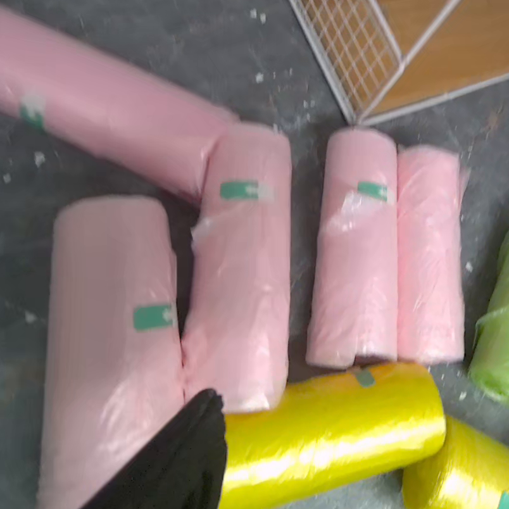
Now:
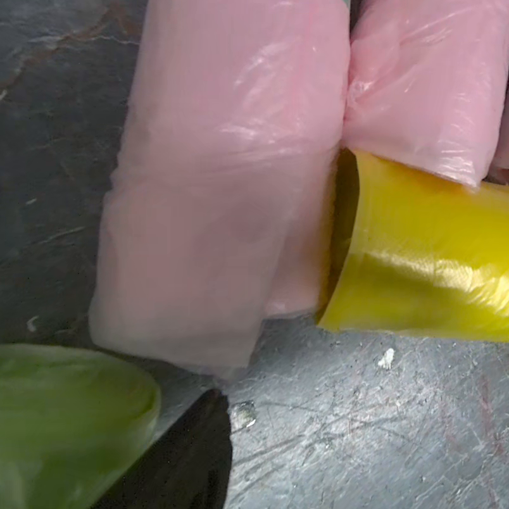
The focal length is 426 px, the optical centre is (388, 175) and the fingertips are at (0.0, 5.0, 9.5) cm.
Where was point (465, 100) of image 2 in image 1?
[252, 358]
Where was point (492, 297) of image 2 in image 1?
[296, 473]
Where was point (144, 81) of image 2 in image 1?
[48, 432]
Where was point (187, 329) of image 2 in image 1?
out of view
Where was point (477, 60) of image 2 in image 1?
[254, 330]
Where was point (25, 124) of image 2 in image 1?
out of view
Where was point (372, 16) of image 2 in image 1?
[189, 322]
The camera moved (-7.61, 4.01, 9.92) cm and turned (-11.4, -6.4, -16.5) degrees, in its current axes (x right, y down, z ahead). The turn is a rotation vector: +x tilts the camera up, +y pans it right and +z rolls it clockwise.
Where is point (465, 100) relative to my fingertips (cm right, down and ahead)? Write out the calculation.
Match in image 1: (252, 358)
Lens distortion: small
With the camera's turn undone = (252, 358) rotated by (11.4, 6.4, 16.5) degrees = (277, 226)
Disparity in x = 277 - 465 = -188 px
Pixels from centre = 277 - 388 = -111 px
Depth = (focal length × move right - pixels from centre × move ahead) / disparity = (426 × (-7.61) - (-111) × 9.92) / (-188) = (-3241.86 - (-1101.12)) / (-188) = -2140.74 / (-188) = 11.4 cm
Right of the camera = (x - centre x) × depth / focal length = (465 - 388) × 11.4 / 426 = 2.1 cm
Down from the camera = (y - centre y) × depth / focal length = (100 - 175) × 11.4 / 426 = -2.0 cm
From the fingertips = (right, down, depth) - fingertips = (2.1, -2.0, 11.4) - (0.0, 5.0, 9.5) = (2.1, -7.0, 1.9) cm
Is that point where the fingertips would close? no
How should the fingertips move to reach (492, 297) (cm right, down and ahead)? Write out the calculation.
Match in image 1: (296, 473)
Lens distortion: small
With the camera's turn undone = (296, 473) rotated by (11.4, 6.4, 16.5) degrees = (292, 330)
Disparity in x = 292 - 492 = -200 px
Pixels from centre = 292 - 388 = -96 px
Depth = (focal length × move right - pixels from centre × move ahead) / disparity = (426 × (-7.61) - (-96) × 9.92) / (-200) = (-3241.86 - (-952.32)) / (-200) = -2289.54 / (-200) = 11.4 cm
Right of the camera ≈ 2.8 cm
Down from the camera ≈ 3.1 cm
From the fingertips = (right, down, depth) - fingertips = (2.8, 3.1, 11.4) - (0.0, 5.0, 9.5) = (2.8, -1.9, 1.9) cm
Is that point where the fingertips would close? no
